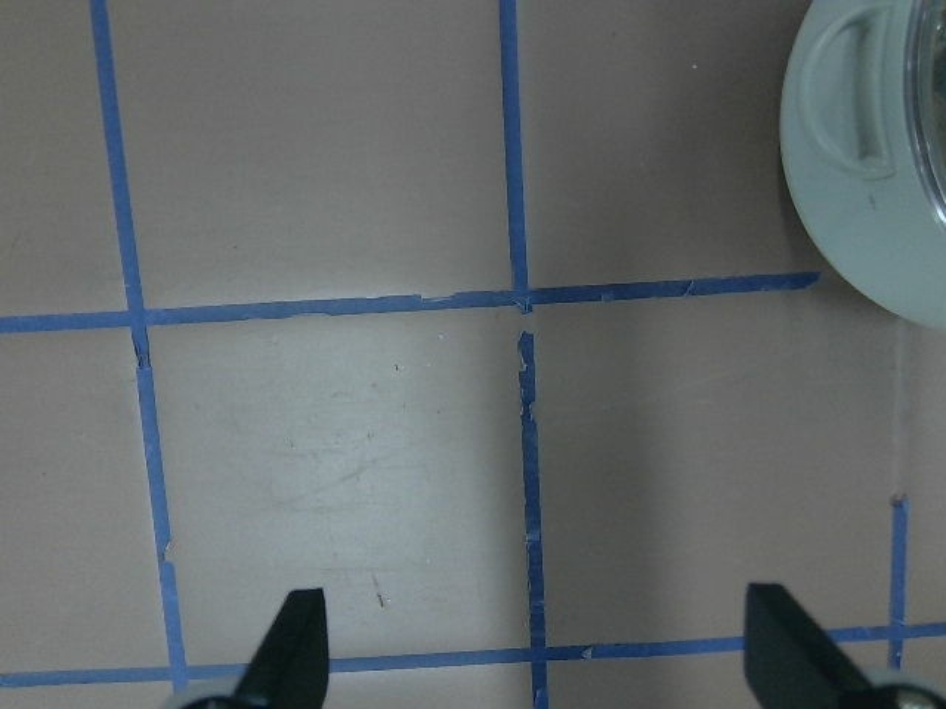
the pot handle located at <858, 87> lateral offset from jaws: Right by 17.0 cm.
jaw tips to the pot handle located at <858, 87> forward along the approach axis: 18.4 cm.
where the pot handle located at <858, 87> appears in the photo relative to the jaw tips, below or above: Above.
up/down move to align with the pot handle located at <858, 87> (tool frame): Up by 16.8 cm.
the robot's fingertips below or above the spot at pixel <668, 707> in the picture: Above.
